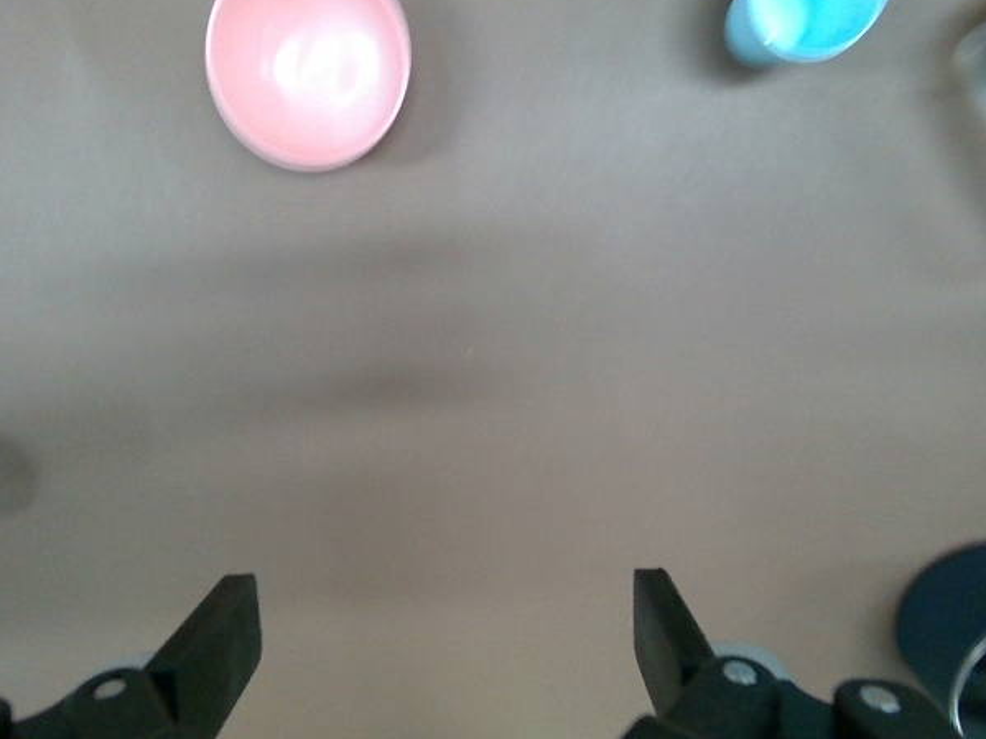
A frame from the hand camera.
### Is the pink bowl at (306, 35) left or right of the robot hand?
left

